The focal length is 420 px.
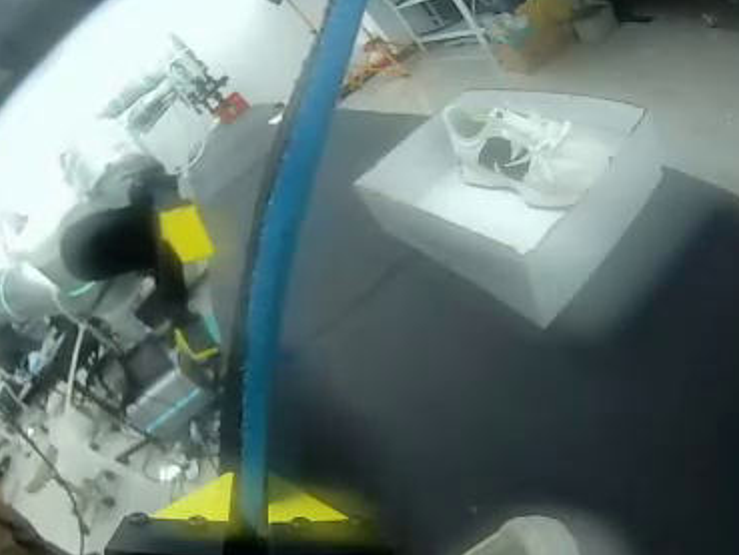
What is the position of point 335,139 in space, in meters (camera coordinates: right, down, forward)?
(-0.088, -0.423, 1.252)

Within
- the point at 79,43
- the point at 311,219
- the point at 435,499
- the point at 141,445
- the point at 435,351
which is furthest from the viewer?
the point at 79,43

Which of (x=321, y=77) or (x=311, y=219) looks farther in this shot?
(x=311, y=219)

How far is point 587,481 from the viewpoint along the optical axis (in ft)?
0.942

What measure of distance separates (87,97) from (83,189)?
428.8cm

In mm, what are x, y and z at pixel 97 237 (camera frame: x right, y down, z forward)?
(-216, -38, 290)

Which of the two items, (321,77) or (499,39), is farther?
(499,39)

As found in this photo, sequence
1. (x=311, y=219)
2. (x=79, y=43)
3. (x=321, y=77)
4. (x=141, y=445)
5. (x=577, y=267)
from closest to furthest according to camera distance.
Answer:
(x=321, y=77) → (x=577, y=267) → (x=311, y=219) → (x=141, y=445) → (x=79, y=43)

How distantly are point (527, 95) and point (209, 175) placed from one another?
1909mm

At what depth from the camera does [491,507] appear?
316 millimetres

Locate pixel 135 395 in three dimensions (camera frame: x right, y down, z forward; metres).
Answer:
(-1.119, 0.571, 1.763)

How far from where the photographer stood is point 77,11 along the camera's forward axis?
2.961 m

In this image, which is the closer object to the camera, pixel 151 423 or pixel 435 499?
pixel 435 499

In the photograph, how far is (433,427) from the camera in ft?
1.343

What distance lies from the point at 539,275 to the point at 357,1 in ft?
1.161

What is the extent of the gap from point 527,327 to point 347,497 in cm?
25.9

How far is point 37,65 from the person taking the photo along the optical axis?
296.6cm

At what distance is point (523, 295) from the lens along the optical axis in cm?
41.8

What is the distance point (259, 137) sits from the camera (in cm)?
202.5

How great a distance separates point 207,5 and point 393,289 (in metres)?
4.447

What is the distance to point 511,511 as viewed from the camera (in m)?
0.304

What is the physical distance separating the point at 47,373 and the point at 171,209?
193.1 cm

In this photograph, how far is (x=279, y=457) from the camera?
0.482 meters
